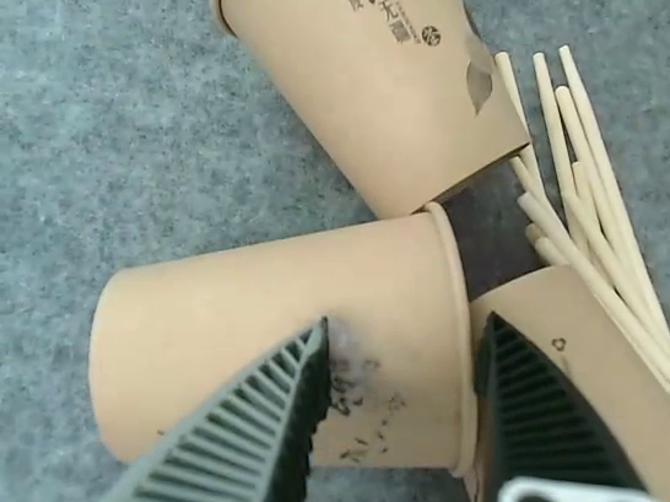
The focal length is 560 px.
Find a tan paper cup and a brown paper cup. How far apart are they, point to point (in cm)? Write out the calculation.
Tan paper cup: pixel (178, 325), depth ≈ 14.0 cm
Brown paper cup: pixel (549, 305), depth ≈ 14.0 cm
Gap in the image plane ≈ 9.3 cm
Depth gap = 14.0 - 14.0 = 0.0 cm
Straight-line distance = √(gap in the image plane² + depth gap²) = √(9.3² + 0.0²) = 9.3 cm
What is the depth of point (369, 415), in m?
0.131
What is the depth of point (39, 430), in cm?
17.2
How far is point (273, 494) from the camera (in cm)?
8.3
